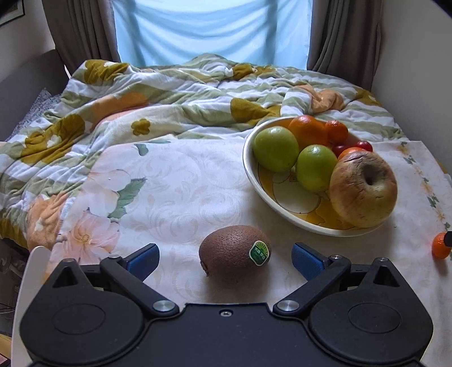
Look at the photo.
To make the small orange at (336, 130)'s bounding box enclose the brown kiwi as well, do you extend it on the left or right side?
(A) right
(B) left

(B)

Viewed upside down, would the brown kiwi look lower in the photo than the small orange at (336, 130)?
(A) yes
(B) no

(B)

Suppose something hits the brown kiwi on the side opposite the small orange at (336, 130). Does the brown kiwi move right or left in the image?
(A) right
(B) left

(A)

